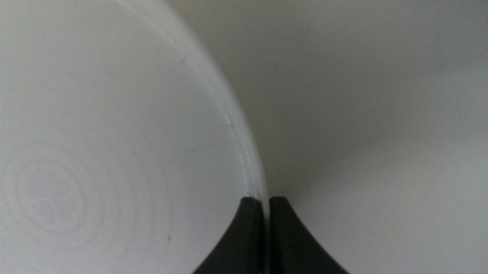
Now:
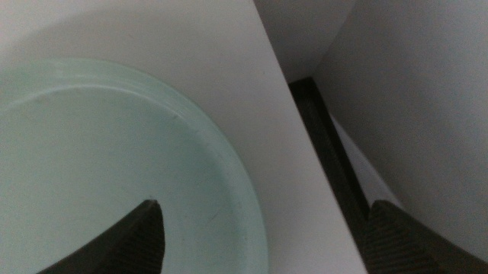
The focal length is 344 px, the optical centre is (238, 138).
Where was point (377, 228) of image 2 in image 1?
on the gripper
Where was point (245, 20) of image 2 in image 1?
out of view
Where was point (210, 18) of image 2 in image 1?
out of view
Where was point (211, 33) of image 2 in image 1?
out of view
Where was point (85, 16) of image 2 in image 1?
out of view
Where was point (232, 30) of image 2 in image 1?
out of view
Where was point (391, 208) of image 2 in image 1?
on the gripper
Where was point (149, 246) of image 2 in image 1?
on the gripper
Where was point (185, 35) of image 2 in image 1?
out of view
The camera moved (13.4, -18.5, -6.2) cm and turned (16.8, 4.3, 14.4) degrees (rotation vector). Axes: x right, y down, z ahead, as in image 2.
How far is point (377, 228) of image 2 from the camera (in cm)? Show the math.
Match in image 1: it moves with the camera, so can't triangulate
Estimated depth ≈ 10.6 cm
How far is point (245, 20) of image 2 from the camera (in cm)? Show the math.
Match in image 1: out of view, so can't triangulate
Estimated depth ≈ 18.3 cm
